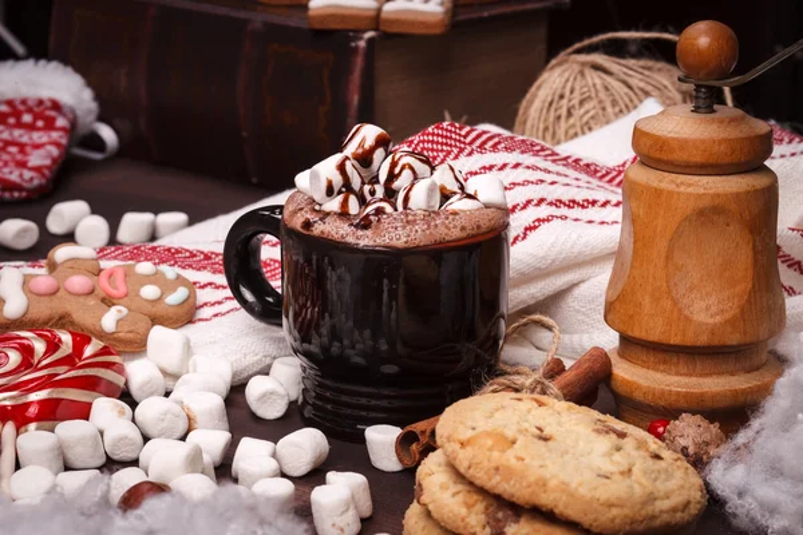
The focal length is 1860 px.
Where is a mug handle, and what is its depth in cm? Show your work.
Pixel: (252, 264)
Edges: (250, 211), (257, 318)
Apparent span = sqrt((257 - 250)^2 + (318 - 211)^2) = 107 px
Actual span ≈ 4.5 cm
Distance from the camera = focal length * actual span / apparent span = 1860 * 4.5 / 107 = 78.2 cm
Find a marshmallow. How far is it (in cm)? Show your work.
Pixel: (197, 385)
Edges: (173, 389), (225, 383)
Apparent span = sqrt((225 - 173)^2 + (389 - 383)^2) = 52 px
Actual span ≈ 2.1 cm
Distance from the camera = focal length * actual span / apparent span = 1860 * 2.1 / 52 = 75.1 cm
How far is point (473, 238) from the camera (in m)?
0.69
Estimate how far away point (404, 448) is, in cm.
69.3
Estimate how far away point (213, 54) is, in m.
1.13
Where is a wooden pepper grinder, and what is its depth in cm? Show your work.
Pixel: (697, 250)
Edges: (685, 411), (714, 22)
Apparent span = sqrt((714 - 685)^2 + (411 - 22)^2) = 390 px
Actual span ≈ 14.4 cm
Distance from the camera = focal length * actual span / apparent span = 1860 * 14.4 / 390 = 68.7 cm
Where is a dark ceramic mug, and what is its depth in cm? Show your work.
Pixel: (376, 318)
Edges: (229, 284), (497, 348)
Apparent span = sqrt((497 - 229)^2 + (348 - 284)^2) = 276 px
Actual span ≈ 10.4 cm
Distance from the camera = focal length * actual span / apparent span = 1860 * 10.4 / 276 = 70.1 cm
